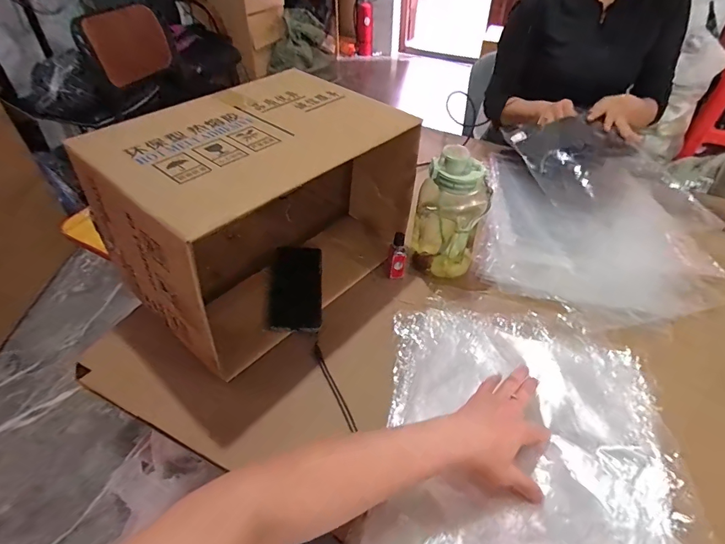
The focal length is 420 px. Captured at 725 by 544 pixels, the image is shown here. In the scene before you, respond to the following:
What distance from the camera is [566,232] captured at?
774 millimetres

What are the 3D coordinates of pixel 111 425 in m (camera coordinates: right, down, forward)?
(-0.749, 0.459, 1.257)

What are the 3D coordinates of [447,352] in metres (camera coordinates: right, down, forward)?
(0.118, 0.113, 0.591)

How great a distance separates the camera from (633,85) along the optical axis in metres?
1.04

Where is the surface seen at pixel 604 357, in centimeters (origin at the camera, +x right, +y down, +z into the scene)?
(34.4, 12.1, 60.0)

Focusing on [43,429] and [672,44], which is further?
[43,429]

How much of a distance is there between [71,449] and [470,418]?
4.185ft

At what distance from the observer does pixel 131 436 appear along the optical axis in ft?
3.72

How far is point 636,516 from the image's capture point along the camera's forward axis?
1.486 feet

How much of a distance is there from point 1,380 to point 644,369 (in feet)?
5.89

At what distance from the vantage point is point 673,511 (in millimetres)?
443

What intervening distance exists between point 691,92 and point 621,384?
215.8cm

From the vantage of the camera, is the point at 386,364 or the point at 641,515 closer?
the point at 641,515

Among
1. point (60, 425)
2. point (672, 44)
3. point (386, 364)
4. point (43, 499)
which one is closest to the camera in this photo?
point (386, 364)

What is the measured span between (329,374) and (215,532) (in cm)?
29.4

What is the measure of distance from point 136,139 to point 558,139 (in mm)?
779

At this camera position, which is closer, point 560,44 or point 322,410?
point 322,410

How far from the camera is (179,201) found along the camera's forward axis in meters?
0.48

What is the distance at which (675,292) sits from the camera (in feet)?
2.30

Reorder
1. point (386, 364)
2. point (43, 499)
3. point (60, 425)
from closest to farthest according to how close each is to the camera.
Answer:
point (386, 364), point (43, 499), point (60, 425)

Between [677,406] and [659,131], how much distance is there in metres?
2.13

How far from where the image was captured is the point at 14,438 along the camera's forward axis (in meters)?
1.24

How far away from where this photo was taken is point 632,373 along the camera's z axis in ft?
1.90
